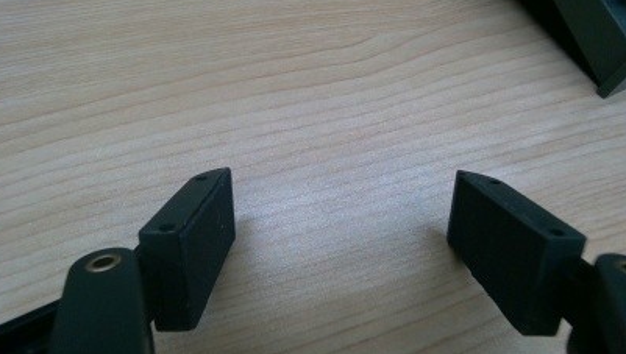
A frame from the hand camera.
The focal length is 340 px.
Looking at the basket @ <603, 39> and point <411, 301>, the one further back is the basket @ <603, 39>.
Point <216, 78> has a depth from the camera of 0.14 meters.
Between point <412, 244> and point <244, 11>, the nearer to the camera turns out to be point <412, 244>.
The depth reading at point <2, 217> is 0.11 meters.
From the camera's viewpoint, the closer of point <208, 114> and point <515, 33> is point <208, 114>.
